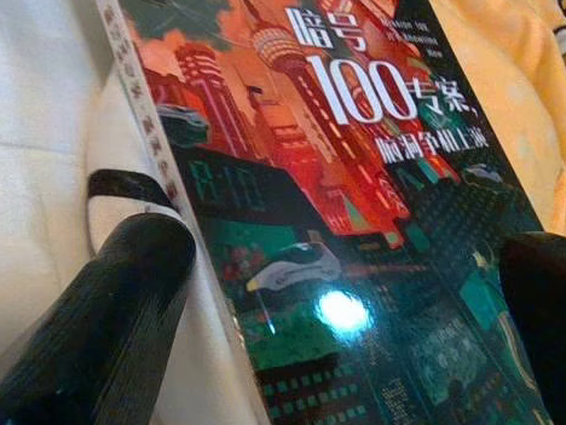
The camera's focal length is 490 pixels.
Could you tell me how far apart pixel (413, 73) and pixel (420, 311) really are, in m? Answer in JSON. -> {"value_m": 0.089}
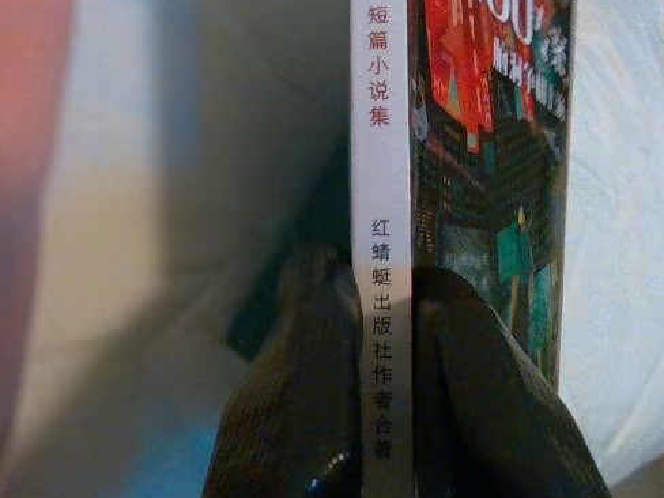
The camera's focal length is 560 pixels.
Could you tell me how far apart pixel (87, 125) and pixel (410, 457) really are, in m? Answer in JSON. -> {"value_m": 0.083}
